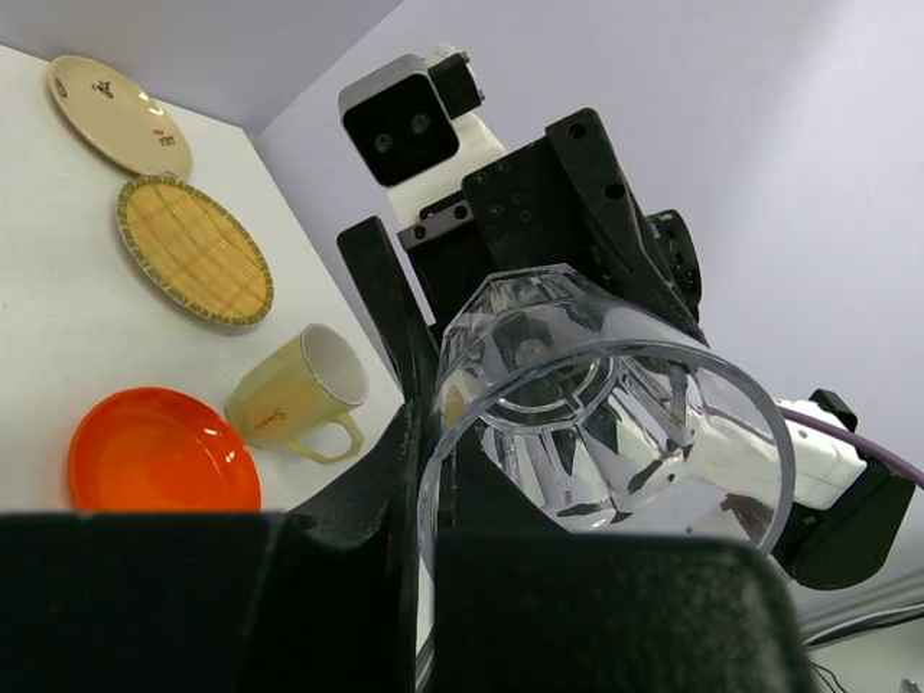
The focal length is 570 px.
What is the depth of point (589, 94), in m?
0.736
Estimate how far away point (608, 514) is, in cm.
16.6
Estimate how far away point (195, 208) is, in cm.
60.9
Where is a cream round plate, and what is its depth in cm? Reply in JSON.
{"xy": [104, 104], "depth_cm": 58.9}
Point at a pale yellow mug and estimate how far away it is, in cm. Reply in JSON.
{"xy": [309, 386], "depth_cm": 46.1}
